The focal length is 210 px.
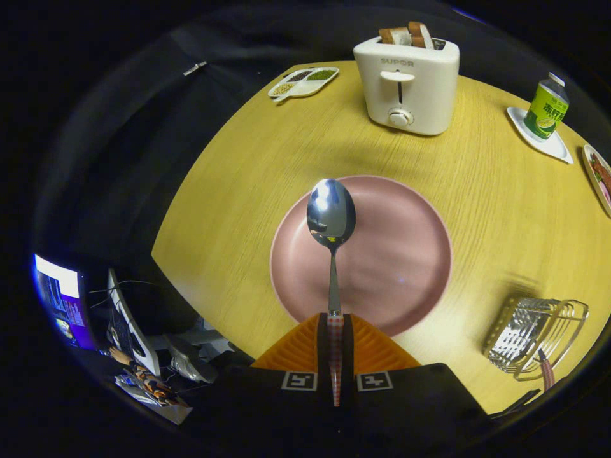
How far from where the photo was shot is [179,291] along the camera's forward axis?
342 mm

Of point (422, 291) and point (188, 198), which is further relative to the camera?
point (188, 198)

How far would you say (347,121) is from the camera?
308 millimetres

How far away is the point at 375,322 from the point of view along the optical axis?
0.192m

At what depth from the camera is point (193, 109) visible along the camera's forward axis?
63.3 centimetres

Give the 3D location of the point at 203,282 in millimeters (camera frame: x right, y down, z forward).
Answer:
(-178, 100, 318)

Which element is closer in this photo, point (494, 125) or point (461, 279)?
point (461, 279)

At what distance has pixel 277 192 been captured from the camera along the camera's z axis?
0.307m

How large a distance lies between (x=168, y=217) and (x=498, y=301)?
625mm

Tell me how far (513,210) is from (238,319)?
0.418 m

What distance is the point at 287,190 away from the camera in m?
0.301

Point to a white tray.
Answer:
[553,144]

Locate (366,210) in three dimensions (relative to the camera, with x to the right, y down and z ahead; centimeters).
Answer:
(7.1, -2.5, 23.6)

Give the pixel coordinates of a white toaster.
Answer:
(407,86)

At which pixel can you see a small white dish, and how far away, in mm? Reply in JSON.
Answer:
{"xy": [302, 83], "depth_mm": 398}

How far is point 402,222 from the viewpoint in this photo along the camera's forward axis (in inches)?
8.47

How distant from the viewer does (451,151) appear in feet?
0.723

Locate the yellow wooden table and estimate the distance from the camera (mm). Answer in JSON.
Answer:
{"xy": [232, 210], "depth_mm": 334}

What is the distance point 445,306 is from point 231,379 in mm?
216

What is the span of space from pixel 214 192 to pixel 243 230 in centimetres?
13.0

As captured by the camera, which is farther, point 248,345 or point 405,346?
point 248,345

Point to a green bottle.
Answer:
(546, 108)

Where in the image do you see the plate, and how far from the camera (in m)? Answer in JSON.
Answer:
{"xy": [410, 254], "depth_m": 0.202}
